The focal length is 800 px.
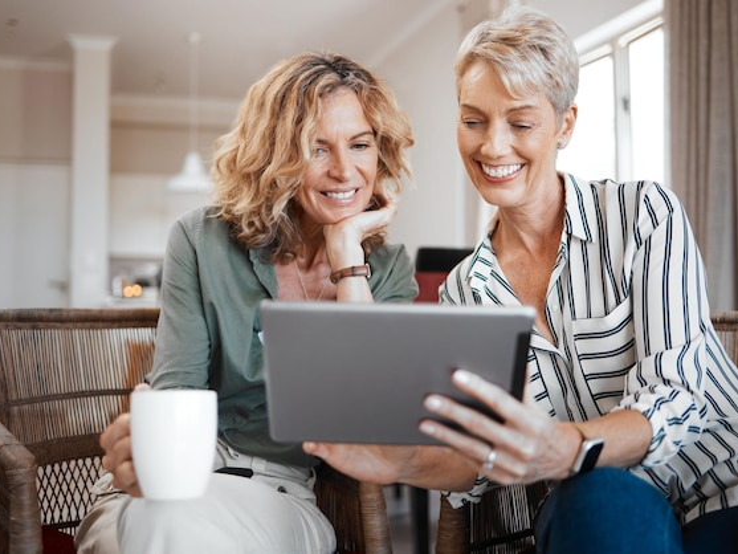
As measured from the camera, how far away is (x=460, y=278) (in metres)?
1.32

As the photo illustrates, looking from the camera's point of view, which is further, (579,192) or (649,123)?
(649,123)

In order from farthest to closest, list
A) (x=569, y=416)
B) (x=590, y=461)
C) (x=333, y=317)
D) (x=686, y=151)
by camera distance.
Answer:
(x=686, y=151)
(x=569, y=416)
(x=590, y=461)
(x=333, y=317)

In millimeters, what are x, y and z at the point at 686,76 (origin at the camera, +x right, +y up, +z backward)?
(1230, 777, -3102)

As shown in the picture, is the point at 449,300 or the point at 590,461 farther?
the point at 449,300

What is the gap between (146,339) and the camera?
1.45 metres

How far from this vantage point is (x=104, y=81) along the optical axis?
20.9 ft

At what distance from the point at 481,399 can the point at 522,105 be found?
0.61m

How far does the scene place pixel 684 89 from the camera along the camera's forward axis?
3.11 m

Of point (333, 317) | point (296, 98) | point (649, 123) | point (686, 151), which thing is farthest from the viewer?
point (649, 123)

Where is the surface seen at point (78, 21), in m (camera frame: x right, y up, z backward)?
(-2.18, 1.92, -5.95)

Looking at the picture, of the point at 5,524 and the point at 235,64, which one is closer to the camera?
the point at 5,524

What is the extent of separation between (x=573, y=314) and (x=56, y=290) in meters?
7.01

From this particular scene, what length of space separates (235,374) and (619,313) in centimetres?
61

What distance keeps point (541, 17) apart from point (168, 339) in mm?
773

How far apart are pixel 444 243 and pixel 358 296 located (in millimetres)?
4302

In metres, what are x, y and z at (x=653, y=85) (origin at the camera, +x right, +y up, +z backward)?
(1.36, 0.92, -3.84)

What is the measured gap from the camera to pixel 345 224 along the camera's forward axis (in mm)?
1416

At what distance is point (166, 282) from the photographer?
1366mm

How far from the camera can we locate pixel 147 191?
26.9 feet

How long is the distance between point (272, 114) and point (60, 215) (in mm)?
6522

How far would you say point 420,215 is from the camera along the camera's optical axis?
6.09m

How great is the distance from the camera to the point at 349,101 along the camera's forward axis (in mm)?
1430
